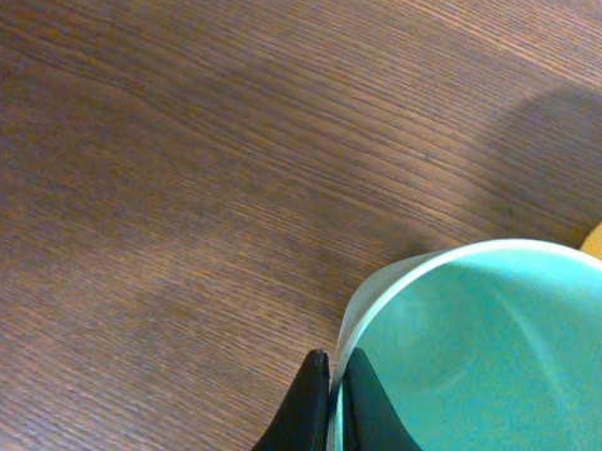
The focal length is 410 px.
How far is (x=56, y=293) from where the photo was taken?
17.6cm

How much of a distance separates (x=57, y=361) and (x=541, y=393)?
0.176 m

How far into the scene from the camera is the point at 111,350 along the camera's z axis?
170 millimetres

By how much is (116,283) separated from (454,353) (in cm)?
13.7

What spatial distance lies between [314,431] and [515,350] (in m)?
0.093

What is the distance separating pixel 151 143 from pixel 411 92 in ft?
0.411

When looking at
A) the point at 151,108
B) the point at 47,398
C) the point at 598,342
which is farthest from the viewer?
the point at 151,108

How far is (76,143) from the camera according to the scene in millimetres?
192

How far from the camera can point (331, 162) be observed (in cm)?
19.0

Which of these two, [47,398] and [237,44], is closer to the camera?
[47,398]

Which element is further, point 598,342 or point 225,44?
point 225,44

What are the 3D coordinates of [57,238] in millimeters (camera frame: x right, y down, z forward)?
(-101, 5, 181)

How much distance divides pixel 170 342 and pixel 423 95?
16.1 cm

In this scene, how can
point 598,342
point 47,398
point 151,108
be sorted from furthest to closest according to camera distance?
point 151,108 > point 47,398 > point 598,342

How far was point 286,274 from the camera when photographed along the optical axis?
0.582 ft

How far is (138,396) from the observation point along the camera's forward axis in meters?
0.166

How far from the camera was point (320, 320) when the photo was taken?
17.2 centimetres

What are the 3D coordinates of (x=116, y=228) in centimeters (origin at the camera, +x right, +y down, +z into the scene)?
(-7.8, 0.1, 18.2)

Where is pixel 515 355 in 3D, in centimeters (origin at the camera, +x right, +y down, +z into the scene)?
(6.9, 4.2, 12.5)

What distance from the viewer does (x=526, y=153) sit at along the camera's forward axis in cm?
19.1

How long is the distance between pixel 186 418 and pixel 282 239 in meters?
0.080

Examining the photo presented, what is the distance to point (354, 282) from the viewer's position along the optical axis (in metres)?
0.177

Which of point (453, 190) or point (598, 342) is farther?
point (453, 190)
